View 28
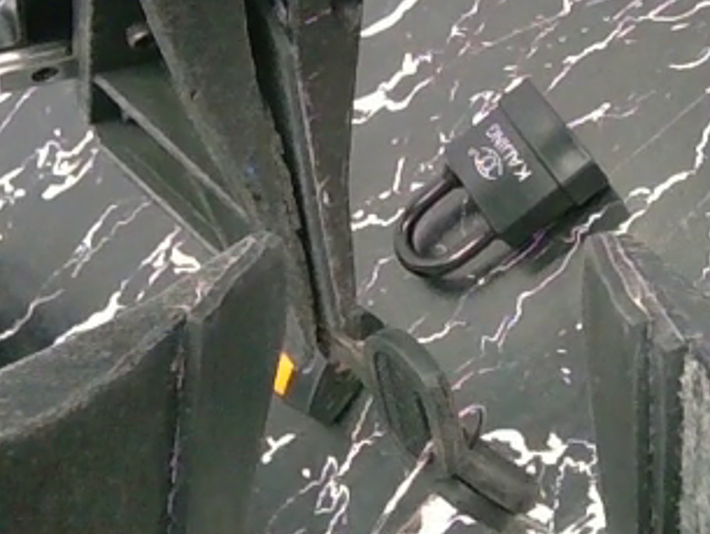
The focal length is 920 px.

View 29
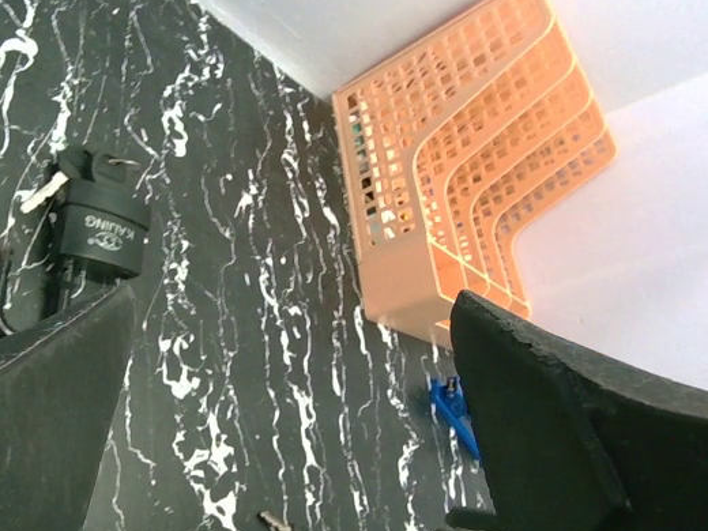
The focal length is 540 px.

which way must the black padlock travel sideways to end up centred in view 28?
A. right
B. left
B

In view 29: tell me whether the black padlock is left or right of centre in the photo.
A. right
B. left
B

